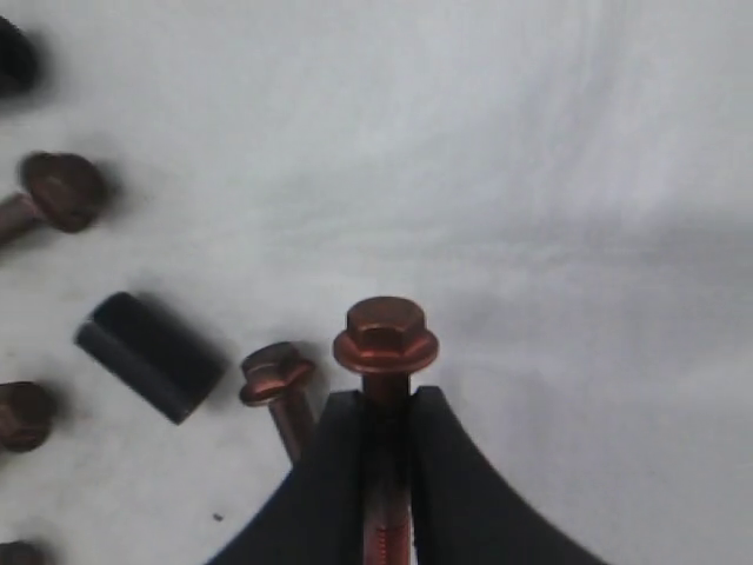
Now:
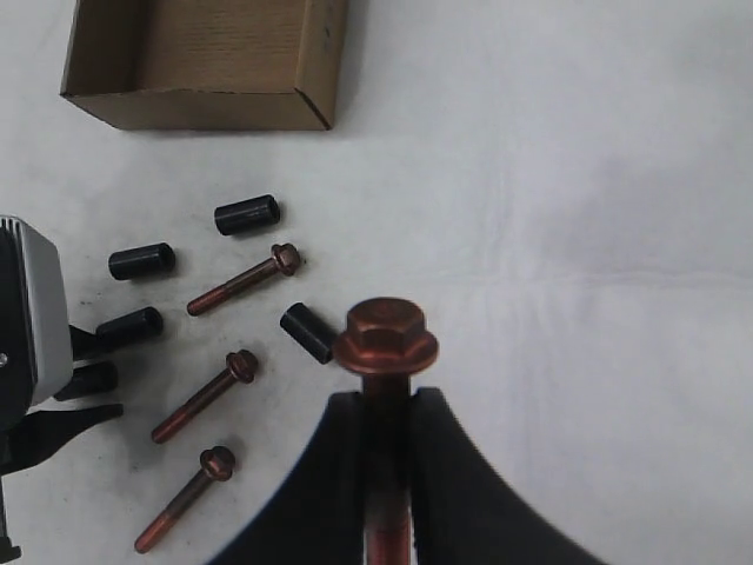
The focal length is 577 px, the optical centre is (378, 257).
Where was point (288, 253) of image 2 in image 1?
[64, 185]
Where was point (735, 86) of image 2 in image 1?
out of view
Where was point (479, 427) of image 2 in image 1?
hidden
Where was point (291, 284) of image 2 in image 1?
[92, 243]
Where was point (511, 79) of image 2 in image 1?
out of view
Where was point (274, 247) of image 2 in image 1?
[29, 164]
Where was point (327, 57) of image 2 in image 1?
out of view
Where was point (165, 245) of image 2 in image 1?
out of view
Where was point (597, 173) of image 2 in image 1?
out of view
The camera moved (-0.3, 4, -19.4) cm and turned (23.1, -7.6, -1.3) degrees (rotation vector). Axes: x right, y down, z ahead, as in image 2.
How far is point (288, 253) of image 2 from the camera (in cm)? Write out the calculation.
Match in image 1: (64, 185)
Lens distortion: small
Corrected for the turn = (64, 185) rotated by (-23.1, 7.6, 1.3) degrees = (149, 414)
Shift in y = 414 - 253 = 161 px
Pixels from centre = 414 - 257 = 157 px
Depth = (focal length × move down - pixels from centre × move ahead) / shift = (577 × 4 - 157 × (-19.4)) / 161 = (2308 - (-3045.8)) / 161 = 5353.8 / 161 = 33.3 cm
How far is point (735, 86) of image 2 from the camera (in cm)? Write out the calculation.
Match in image 1: out of view, so can't triangulate
Depth ≈ 31.3 cm
